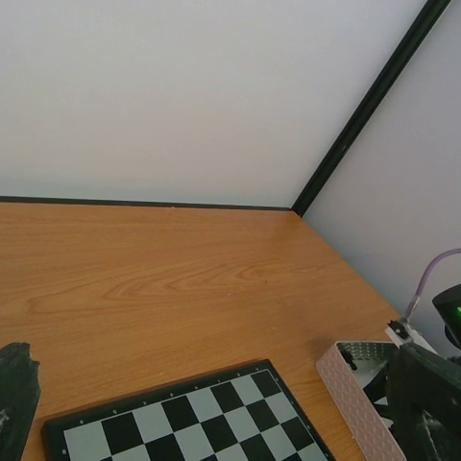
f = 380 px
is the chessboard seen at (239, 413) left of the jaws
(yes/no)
no
